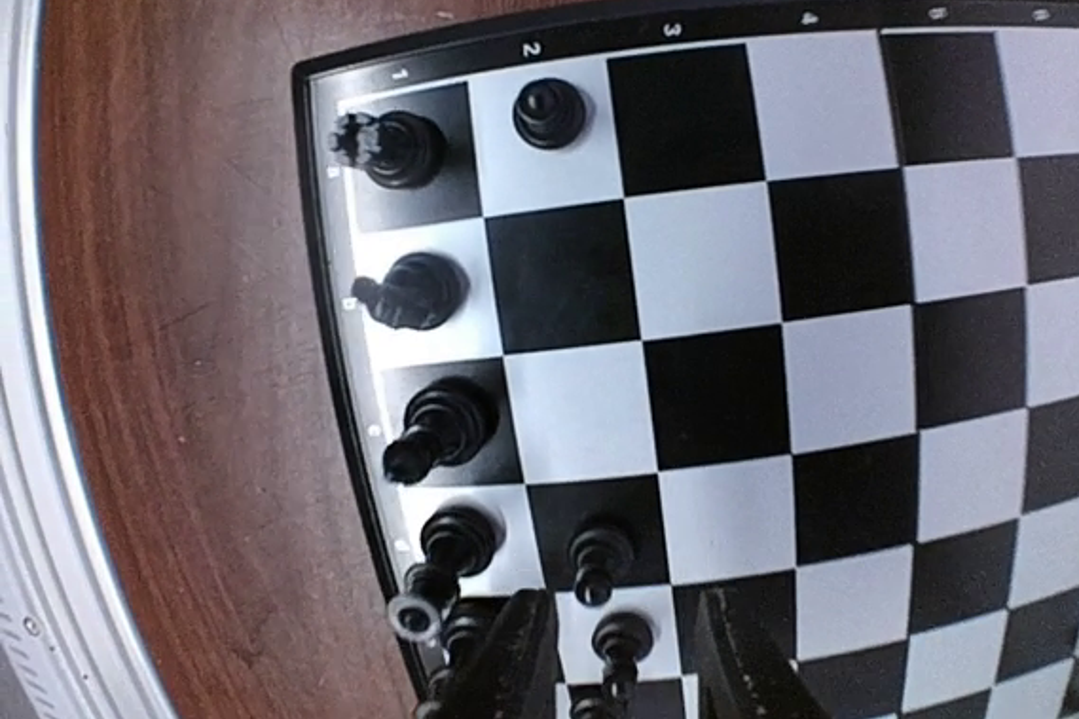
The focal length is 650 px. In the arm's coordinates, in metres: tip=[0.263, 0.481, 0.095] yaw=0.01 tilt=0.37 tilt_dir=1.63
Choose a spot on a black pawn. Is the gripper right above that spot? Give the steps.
Black pawn: at (550, 107)
Where the gripper would land: (629, 499)
Error right in the image ≈ -0.015 m
Error up in the image ≈ 0.089 m
Image right, in the arm's axes = (cos(yaw), sin(yaw)) = (cos(0.01), sin(0.01)) = (1.000, 0.010)
Image up, in the arm's axes = (-sin(yaw), cos(yaw)) = (-0.010, 1.000)
Move = error right · image right + error up · image up = -0.015 · (1.000, 0.010) + 0.089 · (-0.010, 1.000) = (-0.016, 0.089) m
New position = tip + move = (0.263, 0.481) + (-0.016, 0.089) = (0.247, 0.570) m
Length of the move = √((-0.016)² + 0.089²) = 0.090 m
Lined up (within 0.02 m)? 0.090 ≥ 0.02, so no
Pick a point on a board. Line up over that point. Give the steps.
Board: at (799, 321)
Where the gripper would land: (629, 499)
Error right in the image ≈ 0.038 m
Error up in the image ≈ 0.043 m
Image right, in the arm's axes = (cos(yaw), sin(yaw)) = (cos(0.01), sin(0.01)) = (1.000, 0.010)
Image up, in the arm's axes = (-sin(yaw), cos(yaw)) = (-0.010, 1.000)
Move = error right · image right + error up · image up = 0.038 · (1.000, 0.010) + 0.043 · (-0.010, 1.000) = (0.038, 0.043) m
New position = tip + move = (0.263, 0.481) + (0.038, 0.043) = (0.301, 0.524) m
Length of the move = √(0.038² + 0.043²) = 0.057 m
Lined up already (within 0.02 m)? 0.057 ≥ 0.02, so no
